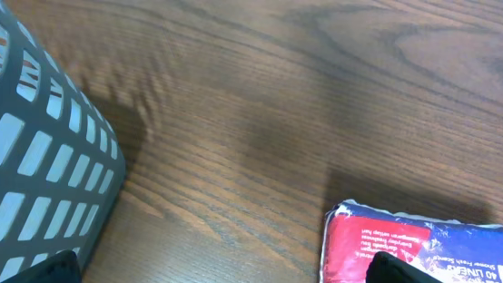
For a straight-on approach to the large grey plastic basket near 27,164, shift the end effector 10.0 cm left and 0.5 cm up.
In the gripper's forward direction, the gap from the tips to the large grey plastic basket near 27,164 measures 6.5 cm.
